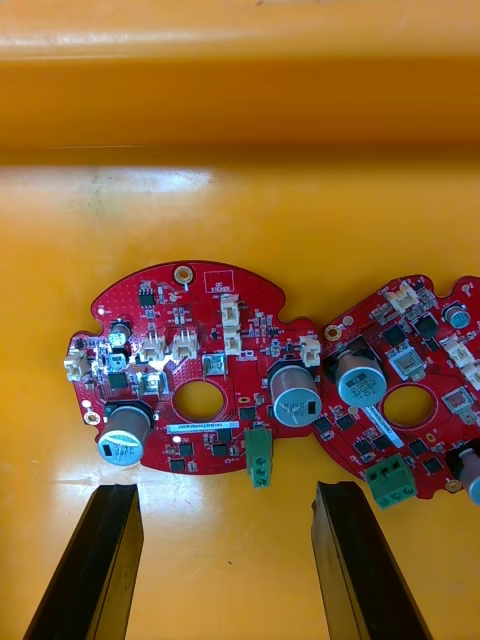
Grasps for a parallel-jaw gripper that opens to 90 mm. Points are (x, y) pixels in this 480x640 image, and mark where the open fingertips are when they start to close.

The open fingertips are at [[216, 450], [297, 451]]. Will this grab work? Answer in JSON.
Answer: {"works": true}

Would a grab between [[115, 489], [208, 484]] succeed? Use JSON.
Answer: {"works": false, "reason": "misses"}

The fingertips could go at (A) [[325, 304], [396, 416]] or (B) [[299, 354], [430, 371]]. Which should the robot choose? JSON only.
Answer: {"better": "A", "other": "blocked"}

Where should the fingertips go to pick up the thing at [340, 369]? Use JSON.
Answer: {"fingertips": [[363, 416], [366, 317]]}

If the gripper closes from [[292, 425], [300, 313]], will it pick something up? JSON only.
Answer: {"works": true}

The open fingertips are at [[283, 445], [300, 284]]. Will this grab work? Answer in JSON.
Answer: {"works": true}

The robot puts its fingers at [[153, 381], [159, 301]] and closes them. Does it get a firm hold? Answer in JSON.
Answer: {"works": true}

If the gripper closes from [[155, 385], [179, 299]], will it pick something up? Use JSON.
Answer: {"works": true}

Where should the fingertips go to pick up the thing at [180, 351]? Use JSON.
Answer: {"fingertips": [[152, 381], [158, 301]]}

